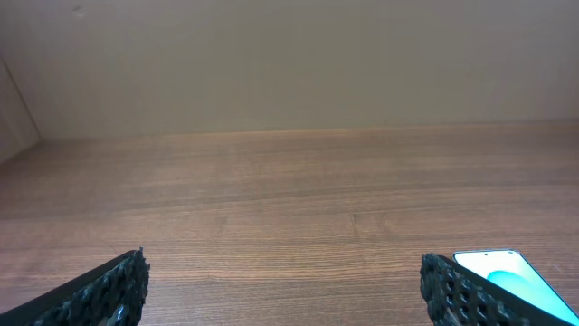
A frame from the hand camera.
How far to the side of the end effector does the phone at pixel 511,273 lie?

right 8.5 inches

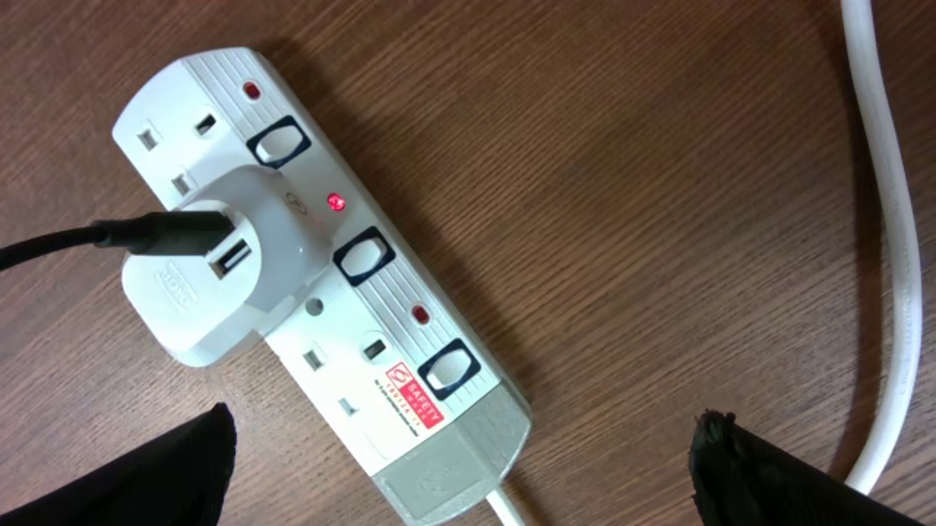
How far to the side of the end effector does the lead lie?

right 6.3 inches

